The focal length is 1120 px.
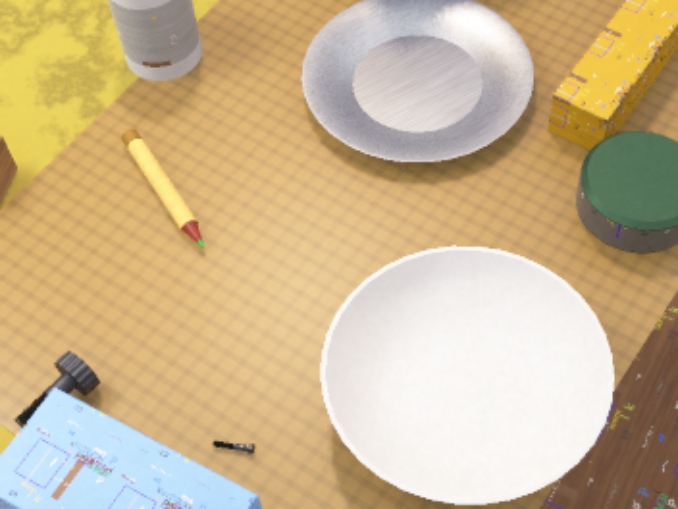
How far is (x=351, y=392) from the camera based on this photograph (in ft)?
2.254

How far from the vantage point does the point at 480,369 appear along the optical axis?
0.708 metres

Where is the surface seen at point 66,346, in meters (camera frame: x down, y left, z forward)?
(0.060, 0.178, 0.740)

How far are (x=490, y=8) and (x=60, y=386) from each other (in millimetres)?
448

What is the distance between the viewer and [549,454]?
65.8 centimetres

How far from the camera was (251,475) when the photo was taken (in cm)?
68.1

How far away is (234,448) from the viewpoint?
0.687m

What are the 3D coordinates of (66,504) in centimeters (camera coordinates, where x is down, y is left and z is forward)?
(13.2, 14.3, 59.0)

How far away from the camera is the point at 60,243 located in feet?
2.583

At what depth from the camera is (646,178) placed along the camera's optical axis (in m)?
0.748

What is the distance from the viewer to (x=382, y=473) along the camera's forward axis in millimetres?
632

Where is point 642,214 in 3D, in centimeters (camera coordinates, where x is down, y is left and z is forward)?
(-2.6, -20.0, 73.2)

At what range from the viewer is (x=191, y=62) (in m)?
0.870
